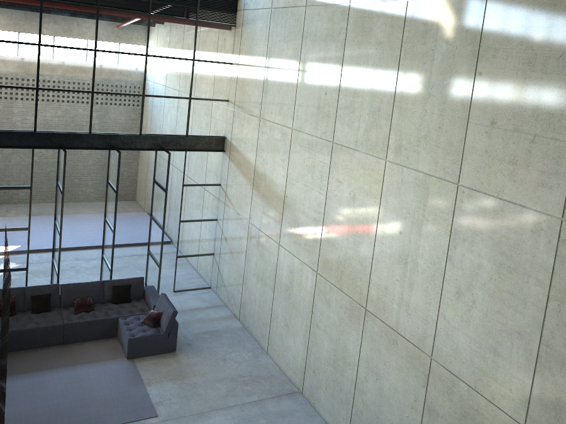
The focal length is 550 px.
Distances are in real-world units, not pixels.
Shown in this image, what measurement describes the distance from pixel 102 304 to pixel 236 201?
139 inches

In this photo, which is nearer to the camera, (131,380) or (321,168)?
(321,168)

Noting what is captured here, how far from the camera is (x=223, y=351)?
451 inches

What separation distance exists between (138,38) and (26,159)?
3.41m

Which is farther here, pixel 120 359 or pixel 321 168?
pixel 120 359

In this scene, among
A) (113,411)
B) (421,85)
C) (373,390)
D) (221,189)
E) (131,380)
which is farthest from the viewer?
(221,189)

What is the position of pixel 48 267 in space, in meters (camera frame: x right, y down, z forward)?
(-5.94, 1.37, 14.28)

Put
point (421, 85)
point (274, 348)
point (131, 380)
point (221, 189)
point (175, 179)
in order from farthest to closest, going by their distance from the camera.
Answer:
point (175, 179) → point (221, 189) → point (274, 348) → point (131, 380) → point (421, 85)

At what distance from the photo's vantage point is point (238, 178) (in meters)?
12.6

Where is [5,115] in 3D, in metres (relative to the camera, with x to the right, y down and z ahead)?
(-5.53, -1.90, 10.80)

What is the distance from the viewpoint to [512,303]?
625 centimetres

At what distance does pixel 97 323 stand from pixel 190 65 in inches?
227

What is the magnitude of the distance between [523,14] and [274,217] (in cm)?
637

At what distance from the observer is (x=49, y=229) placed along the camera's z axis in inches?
654

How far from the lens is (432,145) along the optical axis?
23.4ft

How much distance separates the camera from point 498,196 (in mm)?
6285

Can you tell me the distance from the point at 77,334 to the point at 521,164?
28.7 feet

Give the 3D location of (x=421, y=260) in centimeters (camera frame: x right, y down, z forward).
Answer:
(183, 63, 746)

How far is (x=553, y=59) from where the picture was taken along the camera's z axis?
5.53m

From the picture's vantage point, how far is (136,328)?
1102 cm

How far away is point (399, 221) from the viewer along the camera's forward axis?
780 centimetres

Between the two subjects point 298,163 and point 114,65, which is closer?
point 298,163

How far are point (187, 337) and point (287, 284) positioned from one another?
2.59m
